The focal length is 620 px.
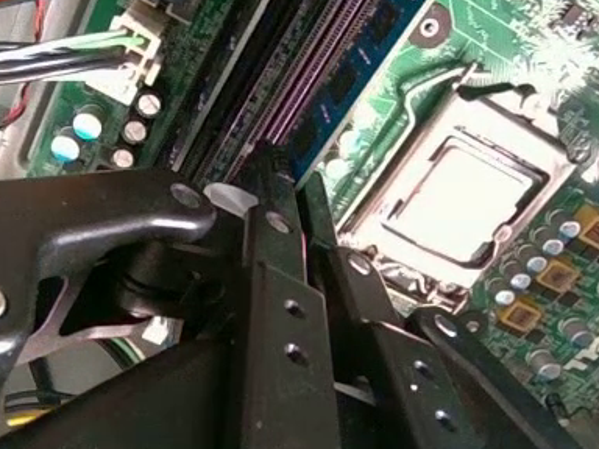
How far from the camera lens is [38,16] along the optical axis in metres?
0.163

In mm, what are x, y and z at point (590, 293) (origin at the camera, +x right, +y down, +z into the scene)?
(97, 23, 218)

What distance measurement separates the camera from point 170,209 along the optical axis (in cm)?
10.9

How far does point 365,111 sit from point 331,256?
2.42 inches

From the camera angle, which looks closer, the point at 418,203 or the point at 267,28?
the point at 267,28

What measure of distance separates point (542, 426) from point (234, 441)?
6.0 centimetres

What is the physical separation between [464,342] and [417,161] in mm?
73

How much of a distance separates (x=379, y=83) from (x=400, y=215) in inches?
1.61

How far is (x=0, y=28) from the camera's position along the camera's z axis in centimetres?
16.7

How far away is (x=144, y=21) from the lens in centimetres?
14.2

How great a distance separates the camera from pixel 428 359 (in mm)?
103

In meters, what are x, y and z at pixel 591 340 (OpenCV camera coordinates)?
(0.100, 0.040, 0.223)

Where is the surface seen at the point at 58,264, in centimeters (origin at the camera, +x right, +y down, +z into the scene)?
(-3.6, 0.6, 8.9)

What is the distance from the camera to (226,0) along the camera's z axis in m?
0.156

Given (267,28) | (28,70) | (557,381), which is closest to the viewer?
(28,70)

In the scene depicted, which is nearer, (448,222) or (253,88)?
(253,88)

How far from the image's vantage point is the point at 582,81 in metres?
0.179

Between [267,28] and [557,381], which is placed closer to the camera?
[267,28]

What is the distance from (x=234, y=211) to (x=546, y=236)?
0.114 m

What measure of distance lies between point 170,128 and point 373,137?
2.30 inches

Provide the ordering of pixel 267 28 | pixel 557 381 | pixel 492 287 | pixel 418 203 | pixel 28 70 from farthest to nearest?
1. pixel 557 381
2. pixel 492 287
3. pixel 418 203
4. pixel 267 28
5. pixel 28 70

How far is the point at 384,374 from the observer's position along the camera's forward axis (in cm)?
9.5

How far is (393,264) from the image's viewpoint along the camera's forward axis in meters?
0.201
